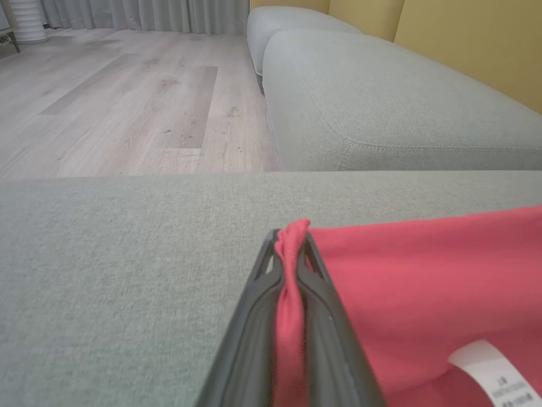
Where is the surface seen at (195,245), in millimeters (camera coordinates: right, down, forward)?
(-50, 28, 184)

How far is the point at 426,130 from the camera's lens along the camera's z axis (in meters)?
0.45

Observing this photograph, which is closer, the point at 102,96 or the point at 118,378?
the point at 118,378

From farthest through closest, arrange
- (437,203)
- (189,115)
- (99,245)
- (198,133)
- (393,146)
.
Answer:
(189,115), (198,133), (393,146), (437,203), (99,245)

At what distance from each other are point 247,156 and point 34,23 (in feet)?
8.29

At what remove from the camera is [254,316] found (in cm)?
6.8

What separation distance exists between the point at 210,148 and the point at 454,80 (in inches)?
31.21

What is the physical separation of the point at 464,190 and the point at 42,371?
0.34m

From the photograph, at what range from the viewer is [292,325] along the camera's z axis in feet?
0.23

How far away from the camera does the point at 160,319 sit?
143 millimetres

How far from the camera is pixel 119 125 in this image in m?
1.18

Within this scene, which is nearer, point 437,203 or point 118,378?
point 118,378

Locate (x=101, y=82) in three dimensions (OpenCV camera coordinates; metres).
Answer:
(-0.938, -0.668, 1.591)

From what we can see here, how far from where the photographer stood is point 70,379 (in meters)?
0.12

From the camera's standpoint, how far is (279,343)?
0.229 ft

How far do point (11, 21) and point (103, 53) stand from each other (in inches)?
26.30

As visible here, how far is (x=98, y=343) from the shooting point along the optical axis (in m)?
0.13
